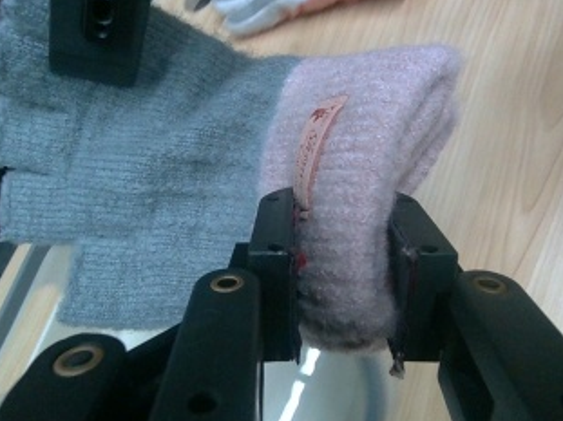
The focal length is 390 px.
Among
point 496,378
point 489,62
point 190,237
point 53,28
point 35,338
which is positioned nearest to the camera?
point 496,378

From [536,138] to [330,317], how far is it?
22.9 centimetres

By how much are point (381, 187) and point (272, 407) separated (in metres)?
0.218

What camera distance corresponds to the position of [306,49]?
1.192 feet

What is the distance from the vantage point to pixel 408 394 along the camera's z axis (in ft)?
0.747

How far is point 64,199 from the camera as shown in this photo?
0.411 feet

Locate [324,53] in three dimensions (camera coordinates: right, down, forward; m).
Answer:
(0.039, -0.142, 0.352)

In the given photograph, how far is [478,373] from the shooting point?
6.2 cm

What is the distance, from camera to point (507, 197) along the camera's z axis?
0.240 metres

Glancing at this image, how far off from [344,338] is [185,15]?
0.483 m

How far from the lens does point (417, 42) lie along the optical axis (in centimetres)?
31.1

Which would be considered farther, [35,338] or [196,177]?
[35,338]

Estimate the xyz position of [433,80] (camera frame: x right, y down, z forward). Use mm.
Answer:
(42, -36, 107)

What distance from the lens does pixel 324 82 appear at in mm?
123

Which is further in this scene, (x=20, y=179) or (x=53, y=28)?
(x=20, y=179)

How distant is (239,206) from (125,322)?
0.047 meters

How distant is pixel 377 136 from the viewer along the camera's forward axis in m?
0.095

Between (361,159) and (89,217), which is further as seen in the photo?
(89,217)

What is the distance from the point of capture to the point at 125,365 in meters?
0.059

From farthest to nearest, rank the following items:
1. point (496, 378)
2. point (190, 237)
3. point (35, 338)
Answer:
point (35, 338) → point (190, 237) → point (496, 378)

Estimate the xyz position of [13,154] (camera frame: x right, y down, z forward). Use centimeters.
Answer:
(-8.4, -1.8, 12.6)

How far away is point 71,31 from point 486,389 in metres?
0.112

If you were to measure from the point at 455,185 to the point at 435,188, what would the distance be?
13 mm
